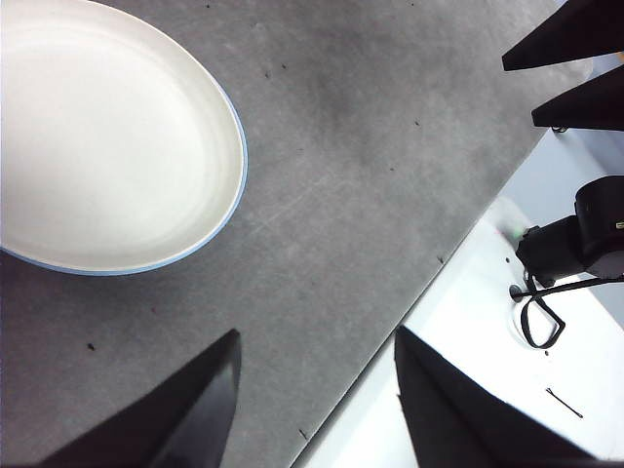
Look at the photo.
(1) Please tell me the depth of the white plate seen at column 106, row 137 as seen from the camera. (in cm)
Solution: 31.5 centimetres
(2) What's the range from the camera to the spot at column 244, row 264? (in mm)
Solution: 348 millimetres
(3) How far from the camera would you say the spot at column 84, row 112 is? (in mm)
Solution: 313 millimetres
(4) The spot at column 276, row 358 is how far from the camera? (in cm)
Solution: 33.5 centimetres
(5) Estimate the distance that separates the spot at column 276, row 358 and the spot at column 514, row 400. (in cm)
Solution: 25.5 centimetres
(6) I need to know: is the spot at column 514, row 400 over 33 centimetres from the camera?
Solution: yes
